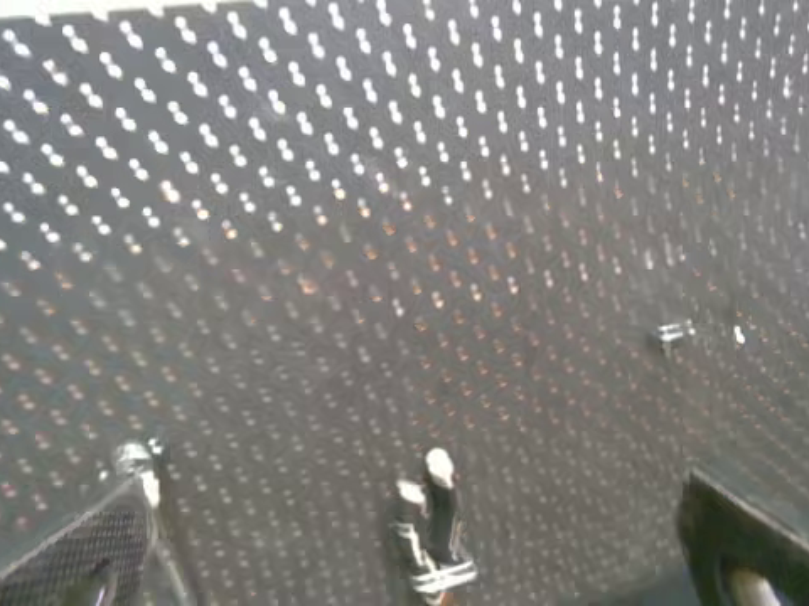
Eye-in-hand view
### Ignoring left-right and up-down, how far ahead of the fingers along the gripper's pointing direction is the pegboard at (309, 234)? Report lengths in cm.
22.5 centimetres.

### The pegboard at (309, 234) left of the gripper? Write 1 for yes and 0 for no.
1

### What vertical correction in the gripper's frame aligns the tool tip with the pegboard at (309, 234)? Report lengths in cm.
3.1 centimetres down.

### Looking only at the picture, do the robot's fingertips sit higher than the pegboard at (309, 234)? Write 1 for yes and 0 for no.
0.

